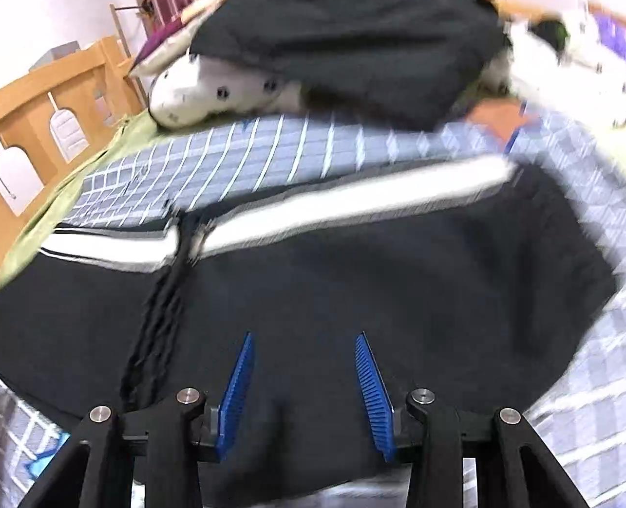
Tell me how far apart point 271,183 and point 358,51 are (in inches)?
9.67

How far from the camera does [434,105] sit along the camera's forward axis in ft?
1.173

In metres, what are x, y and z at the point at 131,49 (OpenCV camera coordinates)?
(-1.442, -1.677, 1.680)

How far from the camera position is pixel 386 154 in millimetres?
360

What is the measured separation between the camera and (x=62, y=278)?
0.278 m

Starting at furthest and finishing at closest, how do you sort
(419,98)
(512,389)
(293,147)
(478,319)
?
(293,147)
(419,98)
(478,319)
(512,389)

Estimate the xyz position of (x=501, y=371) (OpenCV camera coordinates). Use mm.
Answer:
(115, 70, 146)

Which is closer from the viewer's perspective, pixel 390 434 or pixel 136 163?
pixel 390 434

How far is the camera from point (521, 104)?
38.4 cm

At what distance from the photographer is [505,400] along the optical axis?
5.29 inches

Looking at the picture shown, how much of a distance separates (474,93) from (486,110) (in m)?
0.139

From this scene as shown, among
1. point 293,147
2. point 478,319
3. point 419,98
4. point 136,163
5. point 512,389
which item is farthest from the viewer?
point 136,163

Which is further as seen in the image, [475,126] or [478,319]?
[475,126]

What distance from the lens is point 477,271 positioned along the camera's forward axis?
0.192 metres

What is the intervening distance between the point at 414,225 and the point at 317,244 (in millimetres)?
80

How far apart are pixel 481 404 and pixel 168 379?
0.664 ft

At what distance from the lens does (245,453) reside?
0.140 meters

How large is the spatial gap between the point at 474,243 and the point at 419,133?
24.1cm

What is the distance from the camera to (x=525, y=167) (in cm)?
21.1

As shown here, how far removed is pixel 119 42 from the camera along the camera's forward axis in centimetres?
75.9

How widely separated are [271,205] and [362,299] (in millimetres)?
139

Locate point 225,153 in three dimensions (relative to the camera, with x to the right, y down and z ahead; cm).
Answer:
(-13.9, -16.2, 44.8)

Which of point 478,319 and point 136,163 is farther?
point 136,163
